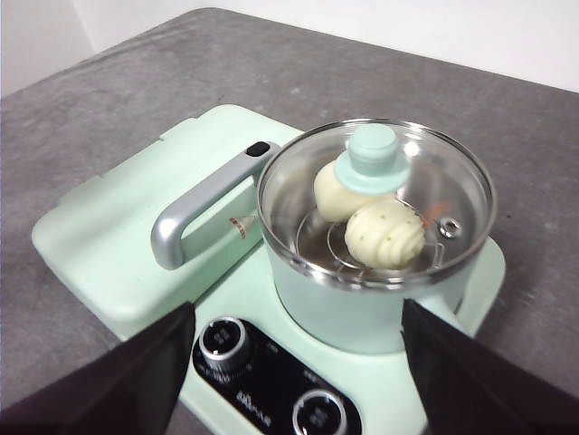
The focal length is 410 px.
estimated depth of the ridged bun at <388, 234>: 27.8 centimetres
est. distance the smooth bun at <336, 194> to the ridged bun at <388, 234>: 5.6 centimetres
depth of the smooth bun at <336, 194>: 31.3 centimetres
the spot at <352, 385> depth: 27.4 centimetres
